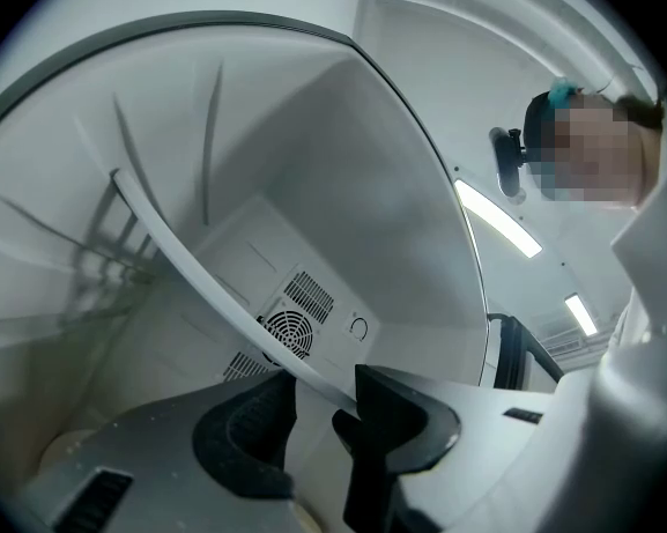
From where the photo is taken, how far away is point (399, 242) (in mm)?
196

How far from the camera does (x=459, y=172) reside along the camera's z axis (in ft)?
5.33

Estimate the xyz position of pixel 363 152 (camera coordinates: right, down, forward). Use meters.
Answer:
(0.027, -0.102, 0.140)

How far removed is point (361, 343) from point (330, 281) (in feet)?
0.48

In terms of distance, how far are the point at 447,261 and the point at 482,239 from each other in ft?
8.93

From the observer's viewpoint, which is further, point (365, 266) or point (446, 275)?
point (365, 266)

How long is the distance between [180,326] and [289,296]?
15.4 centimetres

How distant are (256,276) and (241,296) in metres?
0.03

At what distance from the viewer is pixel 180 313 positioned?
0.16 m

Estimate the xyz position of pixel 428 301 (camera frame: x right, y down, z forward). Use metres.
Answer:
(0.144, 0.051, 0.244)

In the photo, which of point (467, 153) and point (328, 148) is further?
point (467, 153)

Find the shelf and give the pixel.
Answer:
(204, 281)

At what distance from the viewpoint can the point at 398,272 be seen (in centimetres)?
23.3

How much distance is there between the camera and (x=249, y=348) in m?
0.21

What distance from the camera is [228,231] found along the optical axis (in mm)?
209

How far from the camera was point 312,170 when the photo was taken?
178 mm

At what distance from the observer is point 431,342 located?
0.881ft

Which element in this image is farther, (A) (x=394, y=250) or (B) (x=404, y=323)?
(B) (x=404, y=323)
